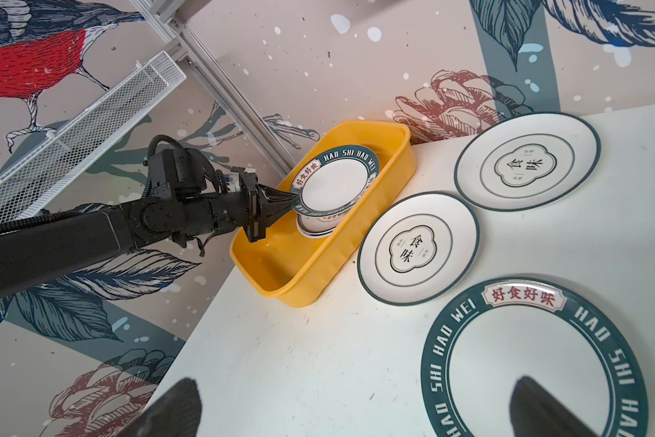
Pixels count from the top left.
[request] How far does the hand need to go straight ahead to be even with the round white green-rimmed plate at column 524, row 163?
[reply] 362 mm.
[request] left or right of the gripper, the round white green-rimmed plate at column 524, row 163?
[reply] Right.
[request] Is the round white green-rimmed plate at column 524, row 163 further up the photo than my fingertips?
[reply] Yes.
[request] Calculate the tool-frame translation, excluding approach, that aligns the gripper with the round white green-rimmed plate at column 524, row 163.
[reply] Right: 242 mm, down: 55 mm.
